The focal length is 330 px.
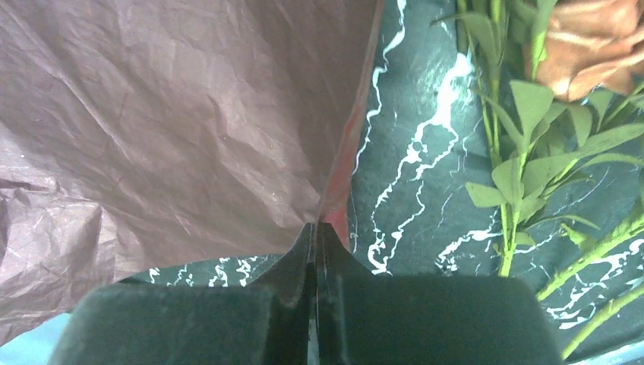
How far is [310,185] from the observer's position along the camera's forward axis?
0.219 m

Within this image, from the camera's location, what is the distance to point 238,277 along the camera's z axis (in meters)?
0.315

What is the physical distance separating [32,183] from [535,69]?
32.4 centimetres

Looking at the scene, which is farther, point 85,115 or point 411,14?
point 85,115

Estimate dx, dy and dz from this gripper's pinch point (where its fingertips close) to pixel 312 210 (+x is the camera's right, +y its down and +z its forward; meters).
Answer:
(0.001, -0.001, 0.080)

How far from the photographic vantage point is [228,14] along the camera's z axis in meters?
0.166

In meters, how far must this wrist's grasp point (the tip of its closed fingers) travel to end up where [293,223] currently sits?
0.094

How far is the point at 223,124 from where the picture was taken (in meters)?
0.205

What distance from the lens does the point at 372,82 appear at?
0.175 metres

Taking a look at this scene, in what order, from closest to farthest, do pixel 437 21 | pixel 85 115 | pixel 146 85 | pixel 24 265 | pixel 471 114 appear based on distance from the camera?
pixel 437 21, pixel 471 114, pixel 146 85, pixel 85 115, pixel 24 265

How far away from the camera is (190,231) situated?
0.886ft

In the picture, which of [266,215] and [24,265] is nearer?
[266,215]

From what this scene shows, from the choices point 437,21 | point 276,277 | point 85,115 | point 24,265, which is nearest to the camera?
point 276,277

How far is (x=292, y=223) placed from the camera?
0.242 meters

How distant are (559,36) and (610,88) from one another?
0.036m

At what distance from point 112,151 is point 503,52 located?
0.246 metres

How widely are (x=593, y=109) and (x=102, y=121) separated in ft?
0.896

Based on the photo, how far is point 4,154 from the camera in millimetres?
228

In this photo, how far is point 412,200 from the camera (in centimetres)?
21.9

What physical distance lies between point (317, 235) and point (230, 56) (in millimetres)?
117

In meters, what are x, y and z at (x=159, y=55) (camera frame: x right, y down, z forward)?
(-0.092, -0.074, 0.185)

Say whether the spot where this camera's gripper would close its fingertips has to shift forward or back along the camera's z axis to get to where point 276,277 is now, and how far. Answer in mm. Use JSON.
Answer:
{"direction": "back", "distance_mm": 68}

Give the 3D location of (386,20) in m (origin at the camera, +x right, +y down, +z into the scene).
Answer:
(0.030, -0.078, 0.156)

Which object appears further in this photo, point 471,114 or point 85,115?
point 85,115

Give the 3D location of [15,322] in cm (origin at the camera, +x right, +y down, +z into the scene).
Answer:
(-28.2, 12.5, 30.0)

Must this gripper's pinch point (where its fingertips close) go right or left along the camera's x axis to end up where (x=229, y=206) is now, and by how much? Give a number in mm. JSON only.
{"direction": "left", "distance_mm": 61}

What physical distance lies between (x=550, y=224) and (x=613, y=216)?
3.3cm
